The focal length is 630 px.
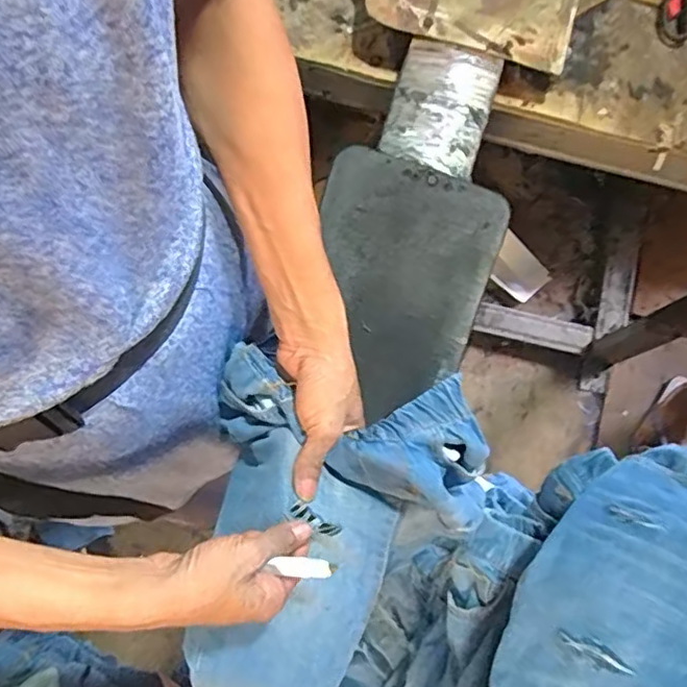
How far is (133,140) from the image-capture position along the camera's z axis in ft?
0.929

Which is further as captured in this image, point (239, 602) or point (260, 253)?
point (260, 253)

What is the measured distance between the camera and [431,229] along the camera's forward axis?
23.62 inches

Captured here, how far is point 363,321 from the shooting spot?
57.9 cm

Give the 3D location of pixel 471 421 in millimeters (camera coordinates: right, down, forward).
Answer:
(113, 70, 559)

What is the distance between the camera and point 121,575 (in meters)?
0.409

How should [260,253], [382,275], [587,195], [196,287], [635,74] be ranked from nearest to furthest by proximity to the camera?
[196,287] → [260,253] → [382,275] → [635,74] → [587,195]

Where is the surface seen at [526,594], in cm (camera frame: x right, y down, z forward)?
(15.9, 21.8, 54.1)

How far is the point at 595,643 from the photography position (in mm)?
491

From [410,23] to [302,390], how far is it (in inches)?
15.84

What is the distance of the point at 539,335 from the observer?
1.444 meters

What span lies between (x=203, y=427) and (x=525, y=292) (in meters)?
1.109

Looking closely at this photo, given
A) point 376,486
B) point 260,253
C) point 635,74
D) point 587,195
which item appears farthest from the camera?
point 587,195

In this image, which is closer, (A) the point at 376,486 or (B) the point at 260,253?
(B) the point at 260,253

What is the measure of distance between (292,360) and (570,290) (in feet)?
3.740

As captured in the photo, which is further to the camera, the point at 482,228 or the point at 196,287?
the point at 482,228

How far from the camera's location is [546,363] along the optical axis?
1.456m

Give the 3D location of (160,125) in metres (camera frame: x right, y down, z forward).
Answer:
(-0.082, -0.097, 0.285)

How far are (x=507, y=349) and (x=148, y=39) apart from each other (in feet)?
4.303

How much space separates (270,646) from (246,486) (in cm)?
13.5

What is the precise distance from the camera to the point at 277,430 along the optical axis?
1.649ft

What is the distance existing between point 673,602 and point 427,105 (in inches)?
19.12

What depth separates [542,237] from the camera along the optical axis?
1500mm
